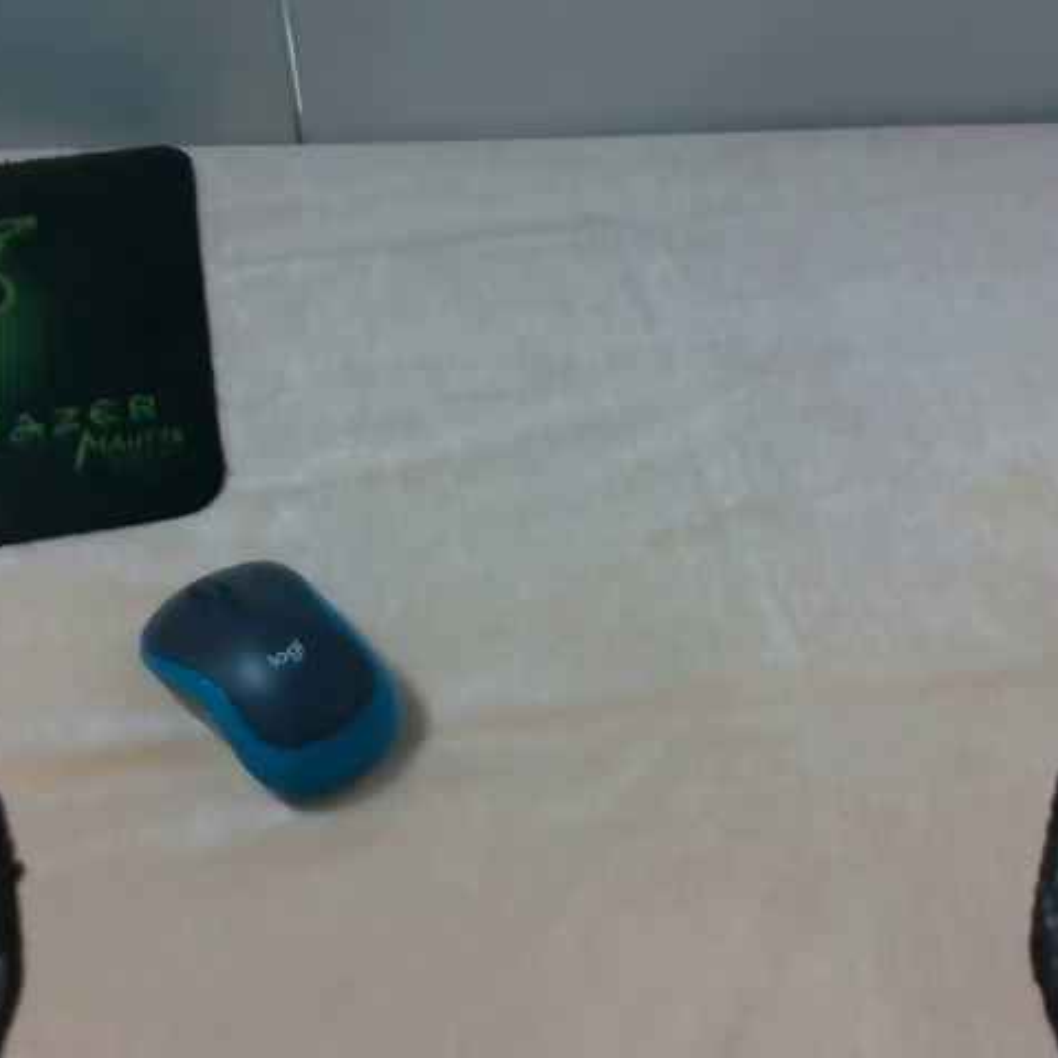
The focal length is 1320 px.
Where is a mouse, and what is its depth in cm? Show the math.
Pixel: (250, 644)
Edges: (217, 735), (340, 615)
Apparent size = √((340 - 217)² + (735 - 615)²) = 172 px
Physical size ≈ 5.2 cm
Distance from the camera = focal length · physical size / apparent size = 1320 · 5.2 / 172 = 39.9 cm
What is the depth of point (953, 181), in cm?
61.8
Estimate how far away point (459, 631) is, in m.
0.447
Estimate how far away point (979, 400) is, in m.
0.517
